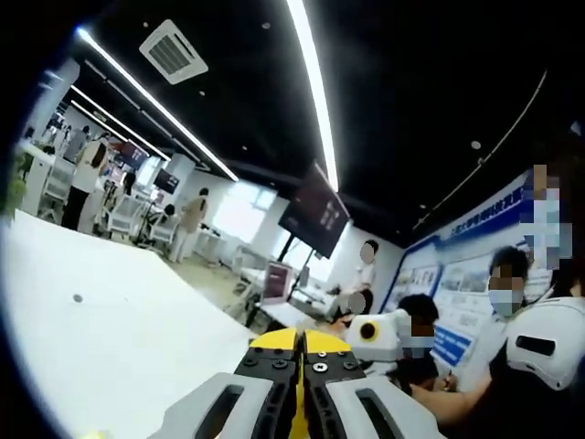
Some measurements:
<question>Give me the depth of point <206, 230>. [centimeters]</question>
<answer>The camera is 411.4 cm from point <206, 230>.</answer>
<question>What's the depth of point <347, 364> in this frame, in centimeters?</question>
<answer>Roughly 6.3 cm from the viewpoint.</answer>
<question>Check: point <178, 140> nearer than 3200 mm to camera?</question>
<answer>no</answer>
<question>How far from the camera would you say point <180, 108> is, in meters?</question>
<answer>About 2.619 m.</answer>
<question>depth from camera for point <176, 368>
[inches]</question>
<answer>Around 13.4 in.</answer>
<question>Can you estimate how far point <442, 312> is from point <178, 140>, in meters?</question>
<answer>Around 6.623 m.</answer>
